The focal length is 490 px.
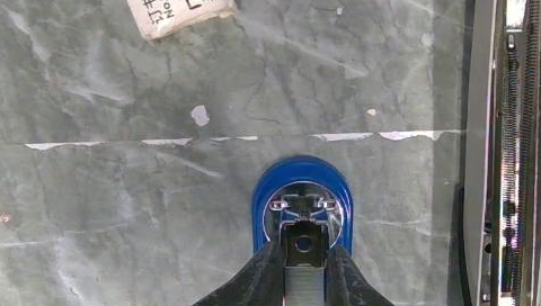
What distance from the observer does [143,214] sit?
183 mm

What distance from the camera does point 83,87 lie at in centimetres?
17.9

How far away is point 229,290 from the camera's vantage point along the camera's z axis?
0.104 meters

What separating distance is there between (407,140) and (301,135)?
1.54 inches

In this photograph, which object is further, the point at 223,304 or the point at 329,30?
the point at 329,30

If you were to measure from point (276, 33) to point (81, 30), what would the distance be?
66mm

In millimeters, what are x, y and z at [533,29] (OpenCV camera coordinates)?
(82, -38, 146)

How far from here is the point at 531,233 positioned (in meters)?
0.151

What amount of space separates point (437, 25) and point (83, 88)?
125mm

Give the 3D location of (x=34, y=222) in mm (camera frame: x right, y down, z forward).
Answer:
(-85, 26, 185)

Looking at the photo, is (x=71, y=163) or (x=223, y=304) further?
(x=71, y=163)

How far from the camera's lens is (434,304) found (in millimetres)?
184

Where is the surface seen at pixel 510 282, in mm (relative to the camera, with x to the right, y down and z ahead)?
(81, 44, 154)

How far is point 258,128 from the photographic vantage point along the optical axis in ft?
0.584

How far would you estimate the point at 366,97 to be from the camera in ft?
0.574

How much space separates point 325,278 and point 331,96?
0.065 m

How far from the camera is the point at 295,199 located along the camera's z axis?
16.8 cm

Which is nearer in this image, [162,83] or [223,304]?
[223,304]

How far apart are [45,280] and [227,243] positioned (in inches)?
2.73

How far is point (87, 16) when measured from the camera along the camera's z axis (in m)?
0.176

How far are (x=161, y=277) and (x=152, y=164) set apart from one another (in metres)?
0.043
